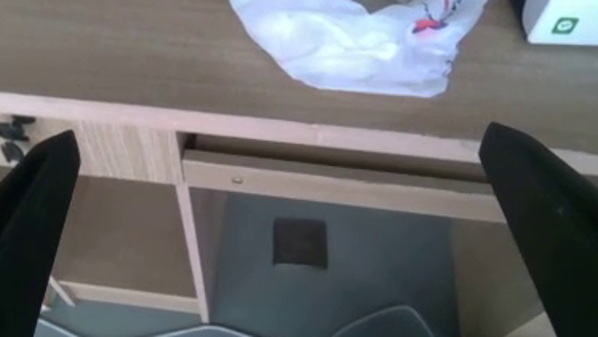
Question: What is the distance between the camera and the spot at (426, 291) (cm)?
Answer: approximately 112.1 centimeters

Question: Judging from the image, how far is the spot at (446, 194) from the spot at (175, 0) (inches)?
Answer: approximately 12.5 inches

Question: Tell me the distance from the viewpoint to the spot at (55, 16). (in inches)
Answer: approximately 18.4 inches

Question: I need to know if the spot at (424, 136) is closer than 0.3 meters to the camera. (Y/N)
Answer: N

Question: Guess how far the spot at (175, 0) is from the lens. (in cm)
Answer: approximately 49.4 centimeters

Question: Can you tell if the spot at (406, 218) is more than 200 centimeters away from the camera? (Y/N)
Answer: N

